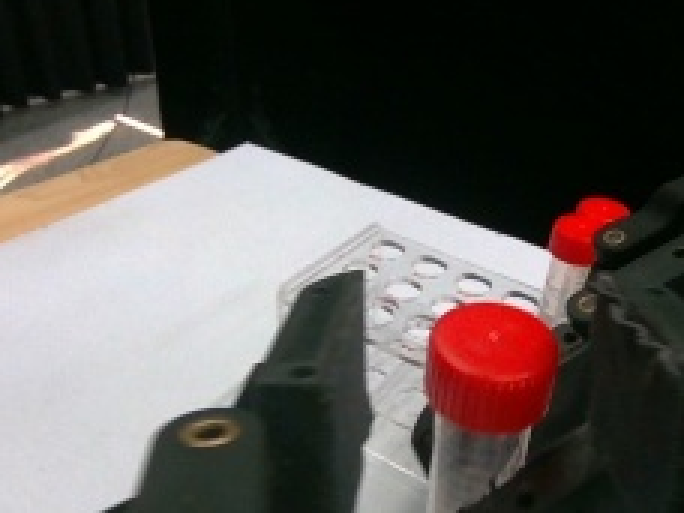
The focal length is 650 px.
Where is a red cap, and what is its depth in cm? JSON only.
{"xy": [493, 343], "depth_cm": 11.8}
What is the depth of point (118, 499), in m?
0.274
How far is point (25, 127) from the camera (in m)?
2.018
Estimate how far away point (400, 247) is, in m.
0.330
